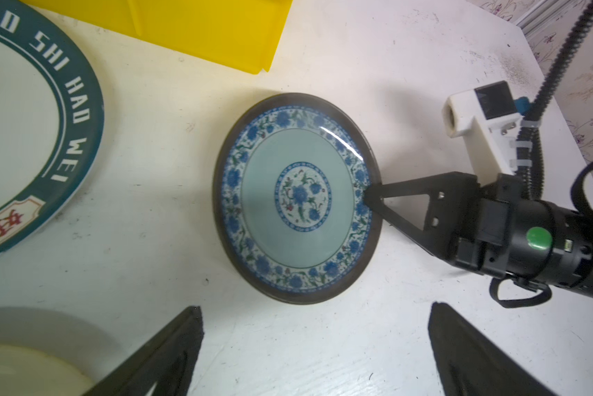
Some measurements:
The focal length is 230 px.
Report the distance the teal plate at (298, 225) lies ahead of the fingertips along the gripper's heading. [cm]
9.7
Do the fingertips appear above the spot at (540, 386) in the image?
yes
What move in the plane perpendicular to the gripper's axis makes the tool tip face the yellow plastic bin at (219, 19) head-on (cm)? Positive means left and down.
(+7.0, -11.2)
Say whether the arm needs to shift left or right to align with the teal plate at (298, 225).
left
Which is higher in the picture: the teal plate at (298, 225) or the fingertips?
the teal plate at (298, 225)
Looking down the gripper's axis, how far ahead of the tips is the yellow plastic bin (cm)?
14.4
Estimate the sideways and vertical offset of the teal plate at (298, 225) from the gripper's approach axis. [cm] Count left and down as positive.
(+1.4, +2.7)
